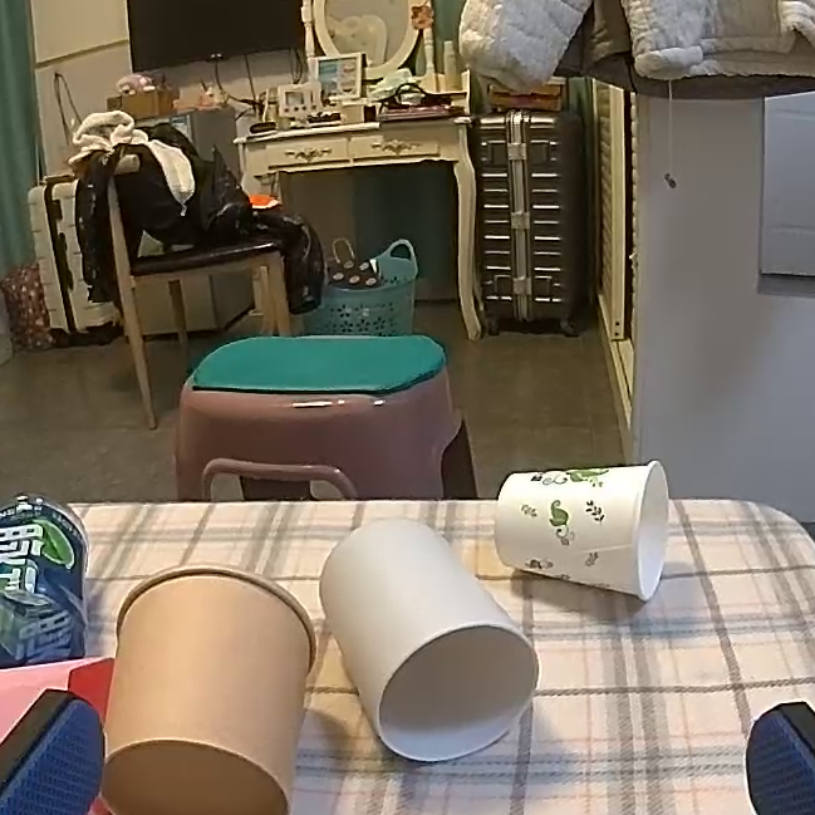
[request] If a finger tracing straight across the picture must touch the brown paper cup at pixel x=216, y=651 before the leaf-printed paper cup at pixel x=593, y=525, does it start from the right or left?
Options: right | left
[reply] left
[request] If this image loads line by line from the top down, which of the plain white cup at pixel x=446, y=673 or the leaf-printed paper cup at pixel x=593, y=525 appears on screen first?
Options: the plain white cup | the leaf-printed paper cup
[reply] the leaf-printed paper cup
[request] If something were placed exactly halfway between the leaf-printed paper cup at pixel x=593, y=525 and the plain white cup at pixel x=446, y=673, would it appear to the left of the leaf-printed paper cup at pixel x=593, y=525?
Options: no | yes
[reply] yes
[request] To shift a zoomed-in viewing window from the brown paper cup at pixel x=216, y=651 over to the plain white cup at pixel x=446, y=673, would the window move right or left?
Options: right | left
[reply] right
